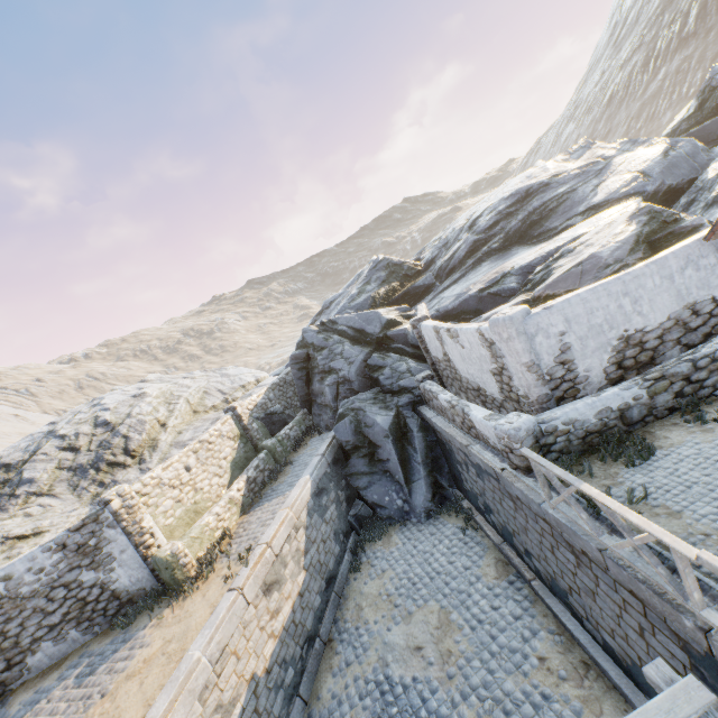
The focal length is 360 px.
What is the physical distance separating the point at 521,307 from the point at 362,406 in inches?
327

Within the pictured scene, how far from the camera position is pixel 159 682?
7.13m

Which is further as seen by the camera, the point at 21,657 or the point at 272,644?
the point at 21,657

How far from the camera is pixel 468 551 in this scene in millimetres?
10836

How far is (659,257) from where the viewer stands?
7344mm

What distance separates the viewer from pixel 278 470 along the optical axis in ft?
49.0

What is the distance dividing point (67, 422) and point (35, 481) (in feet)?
19.1

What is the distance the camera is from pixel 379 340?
16.6 meters

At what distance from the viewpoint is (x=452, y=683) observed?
776cm

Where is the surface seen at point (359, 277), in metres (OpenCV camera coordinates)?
(0.04, -5.75, 25.39)

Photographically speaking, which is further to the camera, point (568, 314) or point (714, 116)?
point (714, 116)

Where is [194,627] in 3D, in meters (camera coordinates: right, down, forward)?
(-3.75, 6.13, 8.20)

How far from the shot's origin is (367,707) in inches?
320

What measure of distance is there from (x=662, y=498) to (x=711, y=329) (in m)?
4.24

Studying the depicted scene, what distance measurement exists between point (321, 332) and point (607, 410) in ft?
43.2

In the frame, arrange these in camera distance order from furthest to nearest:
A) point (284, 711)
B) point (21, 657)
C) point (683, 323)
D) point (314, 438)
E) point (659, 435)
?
point (314, 438) → point (21, 657) → point (284, 711) → point (683, 323) → point (659, 435)

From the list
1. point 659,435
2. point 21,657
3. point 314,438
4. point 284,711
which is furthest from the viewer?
point 314,438

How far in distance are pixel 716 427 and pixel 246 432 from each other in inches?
577

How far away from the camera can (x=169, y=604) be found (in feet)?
31.0

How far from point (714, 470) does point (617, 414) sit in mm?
1785

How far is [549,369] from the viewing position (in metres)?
7.70

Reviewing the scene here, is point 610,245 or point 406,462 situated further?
point 406,462

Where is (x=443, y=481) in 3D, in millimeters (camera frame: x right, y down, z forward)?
(3158, 4579, 13383)
